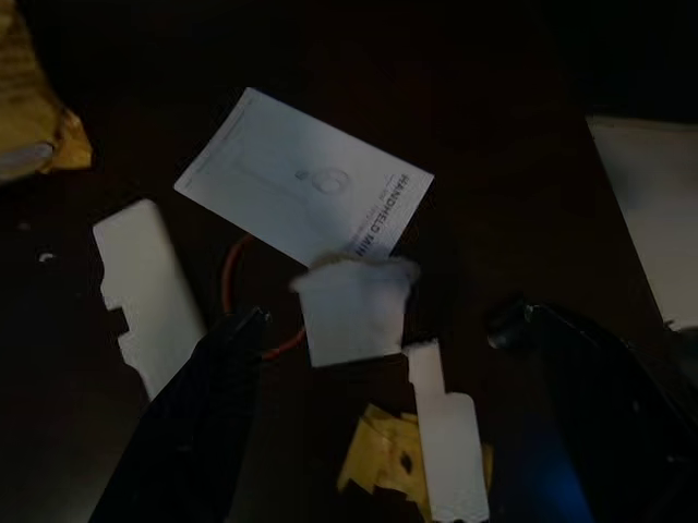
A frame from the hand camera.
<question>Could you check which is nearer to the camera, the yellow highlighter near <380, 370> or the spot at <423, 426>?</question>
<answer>not in view</answer>
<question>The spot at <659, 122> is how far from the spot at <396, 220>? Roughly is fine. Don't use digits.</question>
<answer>nine hundred eighty-two millimetres</answer>
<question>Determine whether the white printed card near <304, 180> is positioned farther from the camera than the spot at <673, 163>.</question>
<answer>no</answer>
